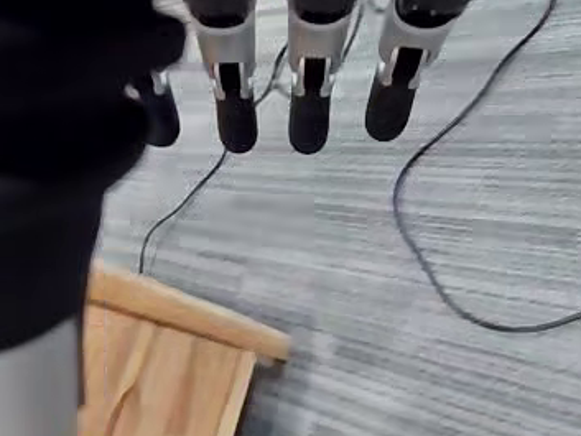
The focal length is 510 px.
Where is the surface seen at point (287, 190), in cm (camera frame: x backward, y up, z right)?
(-76.8, 4.1, -0.4)

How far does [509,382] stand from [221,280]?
0.41 metres

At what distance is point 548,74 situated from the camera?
0.63 metres

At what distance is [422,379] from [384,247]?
170 millimetres

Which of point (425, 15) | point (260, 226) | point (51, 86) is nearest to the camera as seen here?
point (51, 86)

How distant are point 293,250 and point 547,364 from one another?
344 millimetres

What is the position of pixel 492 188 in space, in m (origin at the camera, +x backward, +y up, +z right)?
(-0.606, 0.034, 0.239)

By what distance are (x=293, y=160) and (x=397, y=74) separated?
63.0 centimetres

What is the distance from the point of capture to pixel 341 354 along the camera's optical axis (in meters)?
0.61

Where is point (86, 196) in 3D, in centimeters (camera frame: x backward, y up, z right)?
(-6.1, 0.2, -2.4)

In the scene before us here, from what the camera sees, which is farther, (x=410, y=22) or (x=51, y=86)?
(x=410, y=22)

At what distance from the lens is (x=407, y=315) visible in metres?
0.59

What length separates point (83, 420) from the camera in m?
0.44

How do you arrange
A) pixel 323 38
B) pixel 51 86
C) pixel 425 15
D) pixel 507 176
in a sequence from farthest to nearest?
pixel 507 176 > pixel 323 38 > pixel 425 15 > pixel 51 86

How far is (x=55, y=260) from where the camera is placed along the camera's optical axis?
61mm

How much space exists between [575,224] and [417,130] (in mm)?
236

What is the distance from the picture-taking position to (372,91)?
167mm

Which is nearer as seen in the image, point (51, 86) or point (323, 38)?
point (51, 86)

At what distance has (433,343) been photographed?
56.6cm

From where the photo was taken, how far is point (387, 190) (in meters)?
0.68

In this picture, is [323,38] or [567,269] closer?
[323,38]

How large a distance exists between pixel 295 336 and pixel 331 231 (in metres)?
0.15

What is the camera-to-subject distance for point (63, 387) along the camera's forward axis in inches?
2.67
